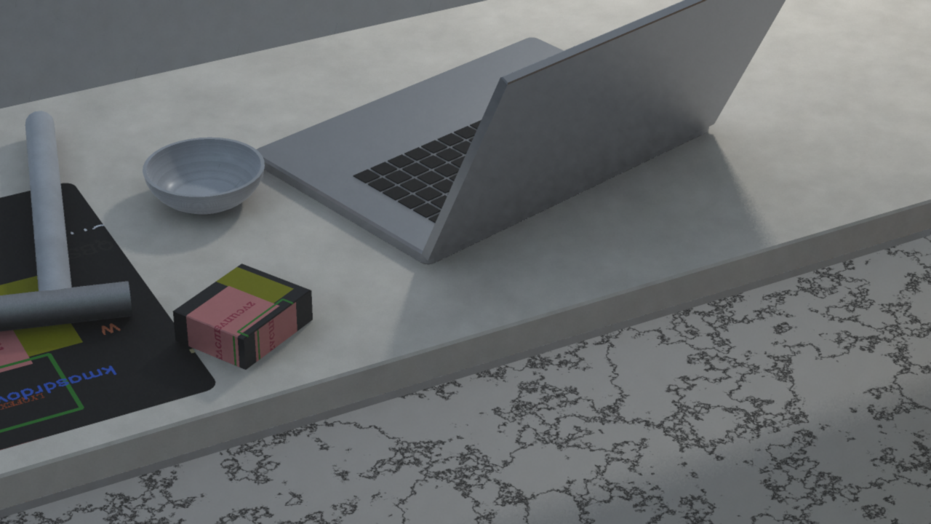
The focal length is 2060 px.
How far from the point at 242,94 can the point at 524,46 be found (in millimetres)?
270

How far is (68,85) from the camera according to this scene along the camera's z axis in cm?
211.9

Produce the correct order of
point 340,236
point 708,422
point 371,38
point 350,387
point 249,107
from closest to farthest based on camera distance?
point 350,387 → point 340,236 → point 249,107 → point 371,38 → point 708,422

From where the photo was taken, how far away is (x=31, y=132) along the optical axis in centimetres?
176.2

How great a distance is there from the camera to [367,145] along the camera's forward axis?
5.799 feet

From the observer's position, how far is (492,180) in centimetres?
158.1

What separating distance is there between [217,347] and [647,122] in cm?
42.4

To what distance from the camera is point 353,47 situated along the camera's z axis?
195.6 centimetres

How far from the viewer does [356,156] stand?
5.745ft

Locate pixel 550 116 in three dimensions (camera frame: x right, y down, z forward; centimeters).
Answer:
(6.4, -11.1, 155.8)

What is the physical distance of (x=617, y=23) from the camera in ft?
6.570

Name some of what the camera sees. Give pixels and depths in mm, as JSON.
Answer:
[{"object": "bowl", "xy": [204, 174], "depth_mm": 1735}, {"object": "laptop", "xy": [524, 126], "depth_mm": 1541}]

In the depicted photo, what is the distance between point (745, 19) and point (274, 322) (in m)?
0.466

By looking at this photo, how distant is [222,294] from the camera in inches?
60.56

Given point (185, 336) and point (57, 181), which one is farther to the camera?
point (57, 181)

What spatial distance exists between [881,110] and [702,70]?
0.779 ft

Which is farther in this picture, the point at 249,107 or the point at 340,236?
the point at 249,107

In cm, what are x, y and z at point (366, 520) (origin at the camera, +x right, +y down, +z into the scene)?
(-11.3, 29.4, 233.8)
